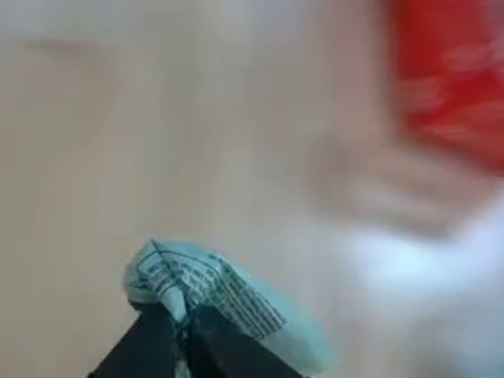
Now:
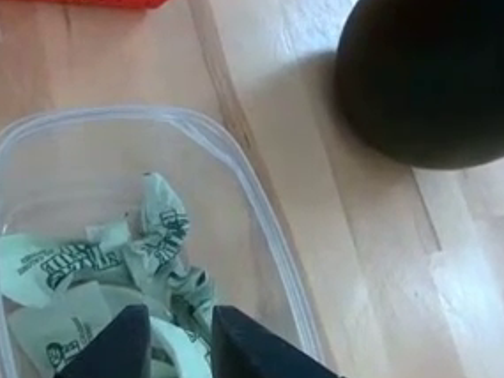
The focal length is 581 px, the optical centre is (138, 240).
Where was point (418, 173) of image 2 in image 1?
out of view
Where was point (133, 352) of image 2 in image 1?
on the gripper
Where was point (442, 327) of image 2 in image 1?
out of view
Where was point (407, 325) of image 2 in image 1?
out of view
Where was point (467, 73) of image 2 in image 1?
out of view
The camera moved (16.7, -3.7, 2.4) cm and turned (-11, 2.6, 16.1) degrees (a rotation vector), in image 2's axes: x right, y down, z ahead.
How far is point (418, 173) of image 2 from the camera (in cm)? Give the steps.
Match in image 1: out of view, so can't triangulate
Estimated depth ≈ 30.1 cm
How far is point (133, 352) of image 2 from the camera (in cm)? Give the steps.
Match in image 1: it moves with the camera, so can't triangulate
Estimated depth ≈ 8.5 cm
